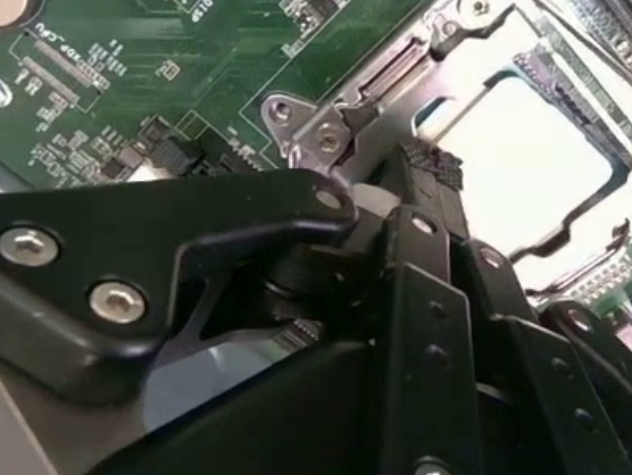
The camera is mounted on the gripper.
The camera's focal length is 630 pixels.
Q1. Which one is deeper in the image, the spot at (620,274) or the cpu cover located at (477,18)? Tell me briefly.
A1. That would be the spot at (620,274).

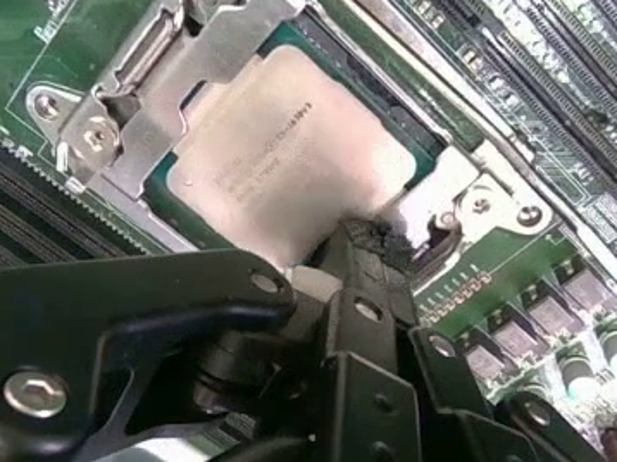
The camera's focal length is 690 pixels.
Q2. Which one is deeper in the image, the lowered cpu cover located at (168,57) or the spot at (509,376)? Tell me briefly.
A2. That would be the spot at (509,376).

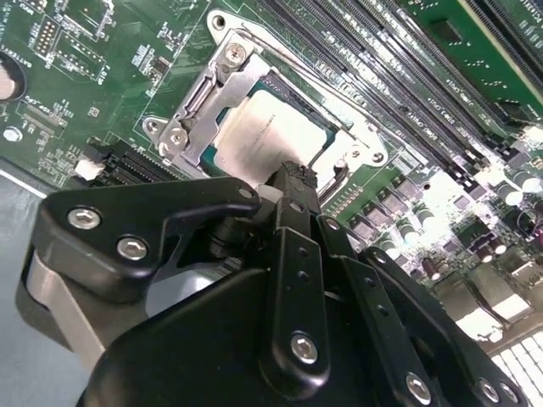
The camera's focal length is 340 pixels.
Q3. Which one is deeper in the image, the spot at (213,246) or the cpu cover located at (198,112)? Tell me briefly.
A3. That would be the cpu cover located at (198,112).

